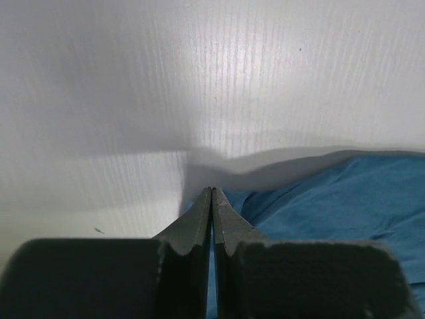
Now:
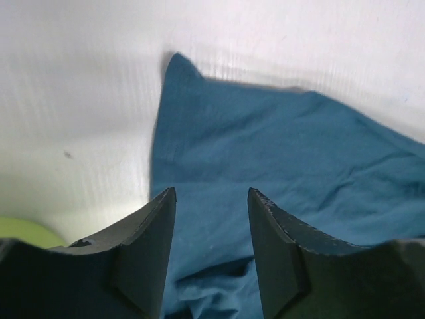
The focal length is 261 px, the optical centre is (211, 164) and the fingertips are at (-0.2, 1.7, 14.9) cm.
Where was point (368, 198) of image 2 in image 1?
[404, 247]
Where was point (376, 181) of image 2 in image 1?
[418, 229]
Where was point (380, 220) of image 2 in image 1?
[417, 264]
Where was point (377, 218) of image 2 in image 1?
[414, 262]
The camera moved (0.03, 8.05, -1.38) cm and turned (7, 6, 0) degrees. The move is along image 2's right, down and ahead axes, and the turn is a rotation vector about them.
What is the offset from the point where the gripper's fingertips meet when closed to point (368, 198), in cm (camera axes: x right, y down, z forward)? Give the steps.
In image 1: (404, 247)
Lens distortion: small
With the camera's turn undone = (404, 247) rotated by (-7, -6, 0) degrees = (372, 276)
Shift in y = 276 - 198 = 78 px
Pixels from centre = 276 - 164 = 112 px
Depth = (focal length * move down - pixels from centre * move ahead) / shift = (261 * 8.05 - 112 * (-1.38)) / 78 = (2101.05 - (-154.56)) / 78 = 2255.61 / 78 = 28.9 cm
Right of the camera ≈ 17.6 cm
Down from the camera ≈ 3.8 cm
Offset = (right, down, depth) - fingertips = (17.6, 3.8, 28.9) - (-0.2, 1.7, 14.9) = (17.8, 2.1, 14.0) cm
Is that point where the fingertips would close? no
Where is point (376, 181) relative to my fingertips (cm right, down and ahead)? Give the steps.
In image 1: (418, 229)
Lens distortion: small
With the camera's turn undone = (418, 229) rotated by (-7, -6, 0) degrees = (383, 258)
Shift in y = 258 - 181 = 77 px
Pixels from centre = 258 - 164 = 94 px
Depth = (focal length * move down - pixels from centre * move ahead) / shift = (261 * 8.05 - 94 * (-1.38)) / 77 = (2101.05 - (-129.72)) / 77 = 2230.77 / 77 = 29.0 cm
Right of the camera ≈ 18.7 cm
Down from the camera ≈ 1.9 cm
Offset = (right, down, depth) - fingertips = (18.7, 1.9, 29.0) - (-0.2, 1.7, 14.9) = (18.9, 0.2, 14.1) cm
Is that point where the fingertips would close? no
